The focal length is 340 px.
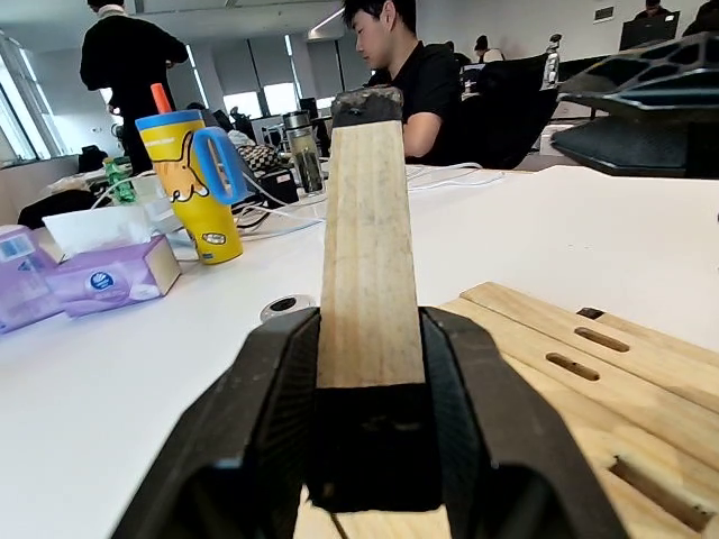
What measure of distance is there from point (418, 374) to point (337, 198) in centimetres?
7.0

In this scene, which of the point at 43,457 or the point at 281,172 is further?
the point at 281,172

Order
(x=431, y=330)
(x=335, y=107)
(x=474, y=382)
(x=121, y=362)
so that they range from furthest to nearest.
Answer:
1. (x=121, y=362)
2. (x=335, y=107)
3. (x=431, y=330)
4. (x=474, y=382)

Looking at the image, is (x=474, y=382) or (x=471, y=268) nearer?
(x=474, y=382)

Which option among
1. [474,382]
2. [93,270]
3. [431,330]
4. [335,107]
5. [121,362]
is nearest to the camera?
[474,382]

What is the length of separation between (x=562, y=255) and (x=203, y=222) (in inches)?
18.93

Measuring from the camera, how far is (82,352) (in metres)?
0.365

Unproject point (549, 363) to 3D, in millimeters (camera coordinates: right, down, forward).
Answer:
(110, 42, 206)

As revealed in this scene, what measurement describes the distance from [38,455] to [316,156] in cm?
76.8

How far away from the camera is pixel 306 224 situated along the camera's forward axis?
2.101 ft

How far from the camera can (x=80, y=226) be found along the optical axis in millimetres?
441

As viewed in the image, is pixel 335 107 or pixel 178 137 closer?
pixel 335 107

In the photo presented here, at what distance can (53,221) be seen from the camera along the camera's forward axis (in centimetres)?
43.3

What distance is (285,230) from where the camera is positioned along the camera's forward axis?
2.024 feet

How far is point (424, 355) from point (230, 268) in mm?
469

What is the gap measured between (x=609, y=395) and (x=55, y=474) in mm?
346

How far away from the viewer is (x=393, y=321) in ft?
0.311

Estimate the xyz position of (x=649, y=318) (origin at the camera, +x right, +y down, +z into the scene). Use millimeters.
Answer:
(216, 18, 260)

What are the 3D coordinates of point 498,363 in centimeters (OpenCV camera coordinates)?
(2.5, 1.3, 6.6)

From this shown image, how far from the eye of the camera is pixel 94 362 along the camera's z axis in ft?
1.124

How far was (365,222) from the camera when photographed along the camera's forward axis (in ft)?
0.378

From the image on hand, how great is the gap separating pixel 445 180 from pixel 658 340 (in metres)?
0.607

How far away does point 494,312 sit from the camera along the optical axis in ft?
0.854
